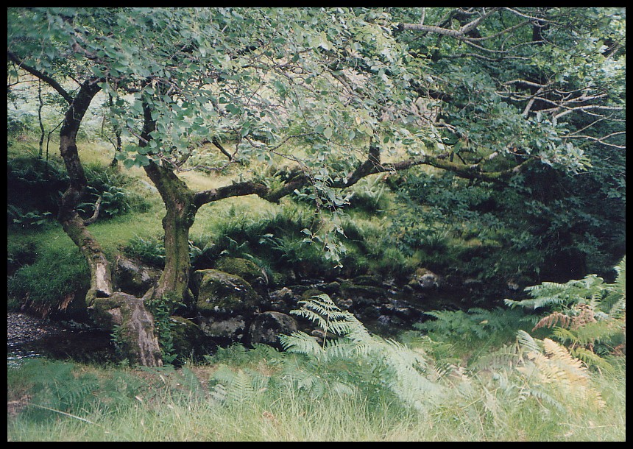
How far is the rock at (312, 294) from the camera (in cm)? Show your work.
Edges: (300, 299), (323, 291)
True size ≈ 38.0 cm
Apparent size = √((323 − 300)² + (299 − 291)²) = 24 px
Focal length ≈ 460 px
Depth = focal length × true size / apparent size = 460 × 38.0 / 24 = 728.3 cm
